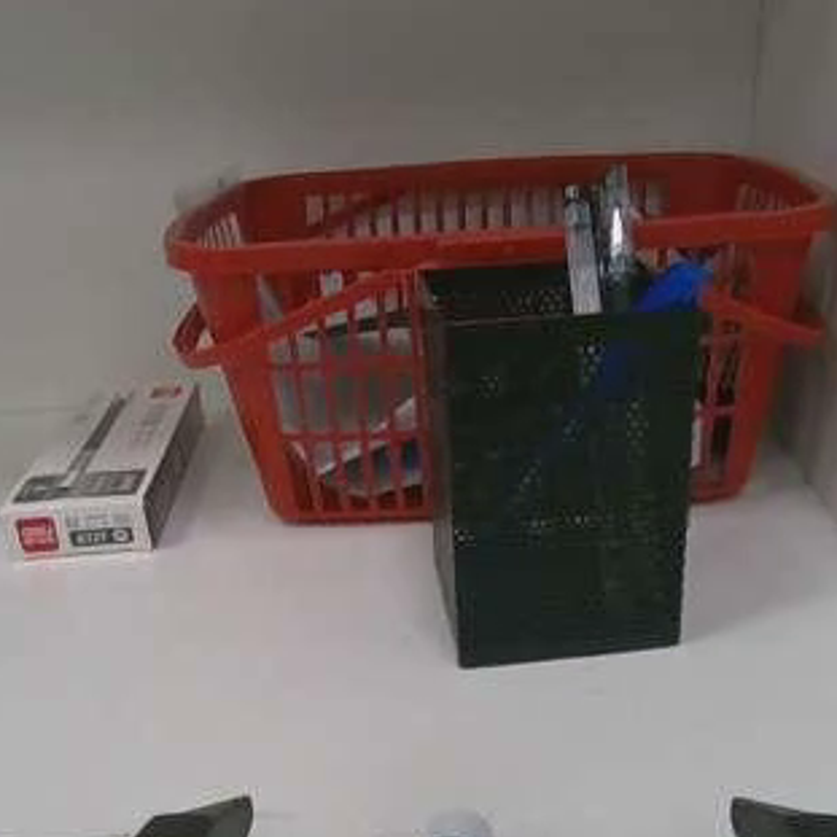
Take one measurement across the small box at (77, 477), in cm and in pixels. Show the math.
Actual size ≈ 7.6 cm
Edges: (13, 487), (186, 462)
Size in the image = √((186 − 13)² + (487 − 462)²) = 175 px
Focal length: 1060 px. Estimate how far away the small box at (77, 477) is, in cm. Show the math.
Depth = focal length × actual size ÷ size in the image = 1060 × 7.6 ÷ 175 = 46.0 cm
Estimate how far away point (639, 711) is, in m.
0.31
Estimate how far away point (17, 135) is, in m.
0.51
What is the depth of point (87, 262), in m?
0.54
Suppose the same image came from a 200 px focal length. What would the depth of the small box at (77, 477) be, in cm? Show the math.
Depth = focal length × actual size ÷ size in the image = 200 × 7.6 ÷ 175 = 8.7 cm
